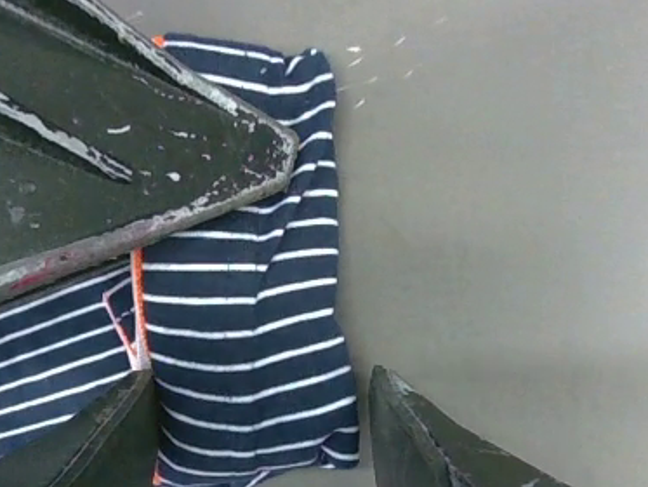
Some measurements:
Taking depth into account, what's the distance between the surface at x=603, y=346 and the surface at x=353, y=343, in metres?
0.052m

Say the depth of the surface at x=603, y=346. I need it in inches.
5.4in

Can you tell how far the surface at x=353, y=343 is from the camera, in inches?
6.2in

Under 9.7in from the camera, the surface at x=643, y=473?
Yes

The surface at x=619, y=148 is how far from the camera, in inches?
5.3in

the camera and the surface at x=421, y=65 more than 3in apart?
Yes

